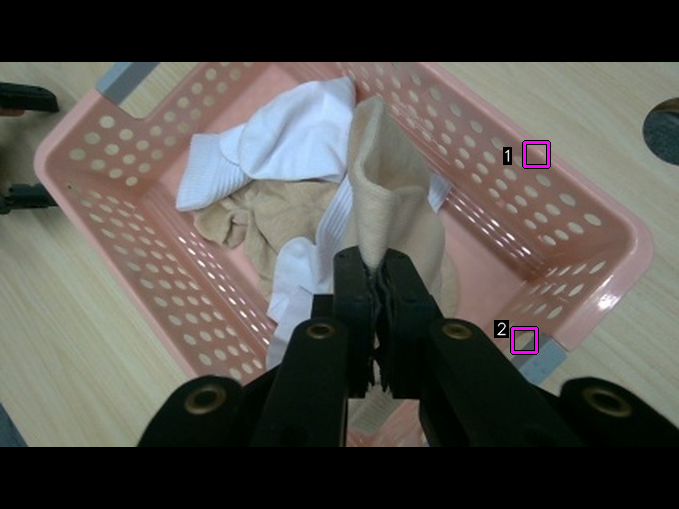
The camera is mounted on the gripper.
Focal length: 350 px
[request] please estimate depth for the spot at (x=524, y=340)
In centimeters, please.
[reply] 18 centimetres
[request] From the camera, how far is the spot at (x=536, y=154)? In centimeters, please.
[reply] 17 centimetres
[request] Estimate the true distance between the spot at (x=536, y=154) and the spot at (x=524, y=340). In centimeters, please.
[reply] 9 centimetres
